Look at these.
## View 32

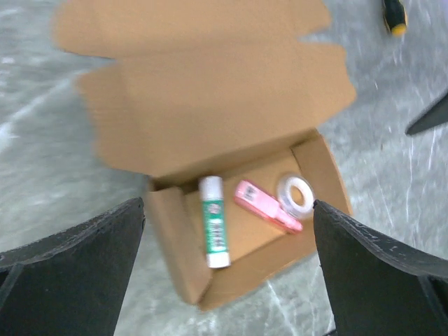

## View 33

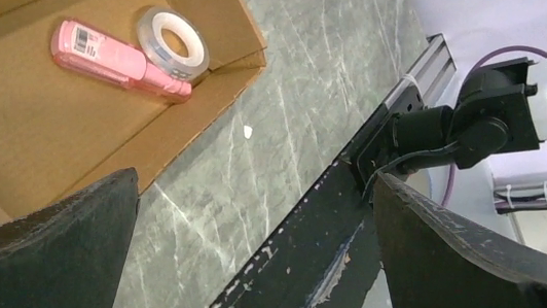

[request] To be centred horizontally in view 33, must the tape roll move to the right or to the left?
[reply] Right
